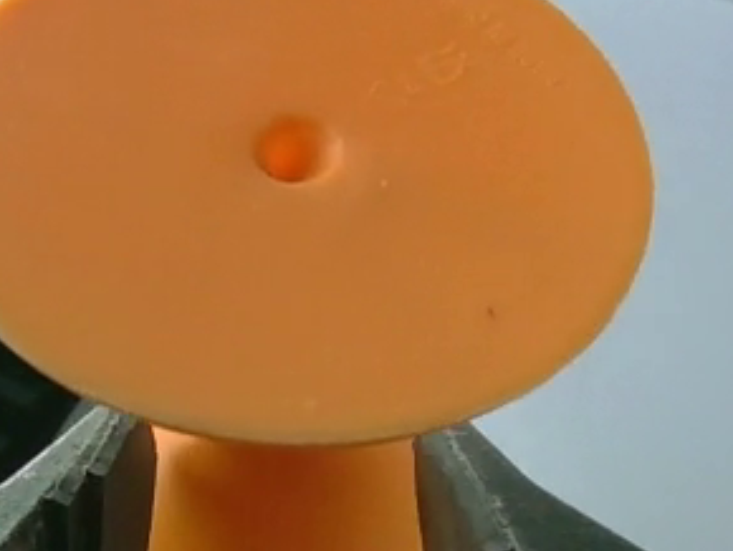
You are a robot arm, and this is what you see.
(1) Which of the spot at pixel (630,362) and the spot at pixel (382,102) is at the greater distance from the camera?
Solution: The spot at pixel (630,362)
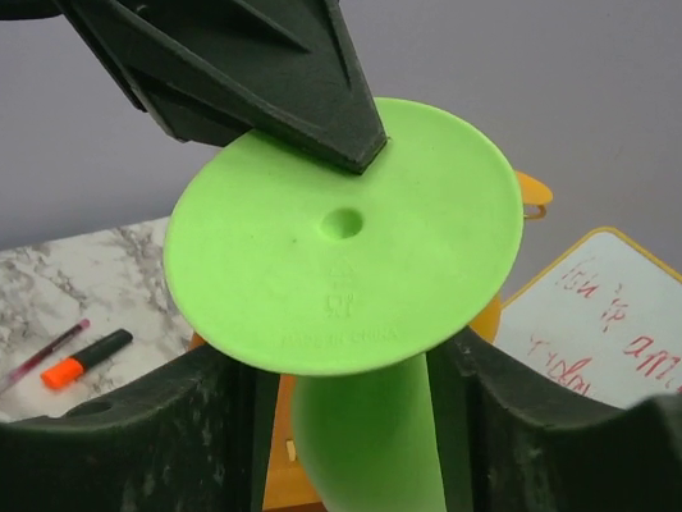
(2) Which of the bowl @ (369,461) and the spot at pixel (79,54) is at the greater distance from the camera?
Solution: The spot at pixel (79,54)
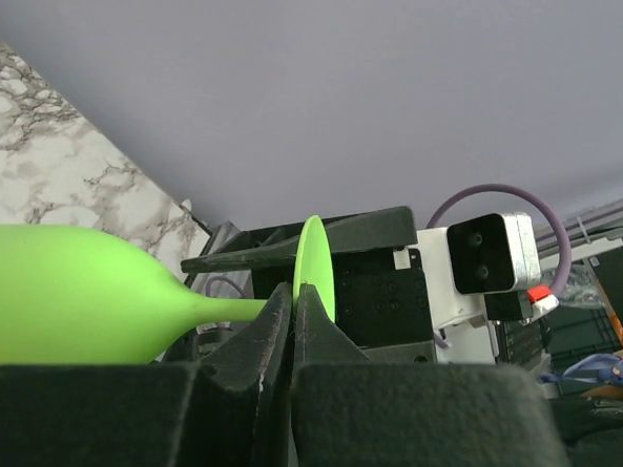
(3) Which of the bowl @ (61,293) and the spot at pixel (459,32) is at the greater distance from the camera?
Solution: The spot at pixel (459,32)
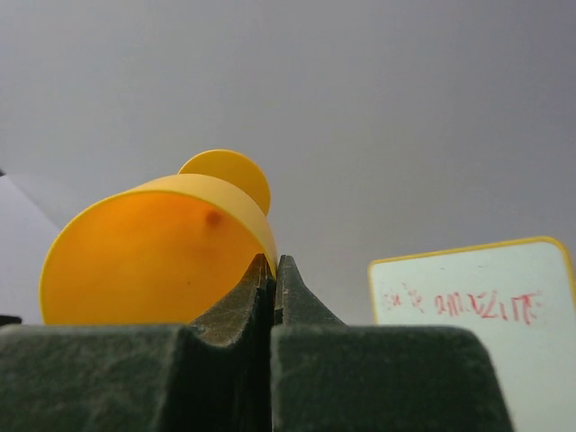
(4) Which of the spot at pixel (238,213) and the spot at pixel (26,217) is at the greater distance from the camera?
Solution: The spot at pixel (26,217)
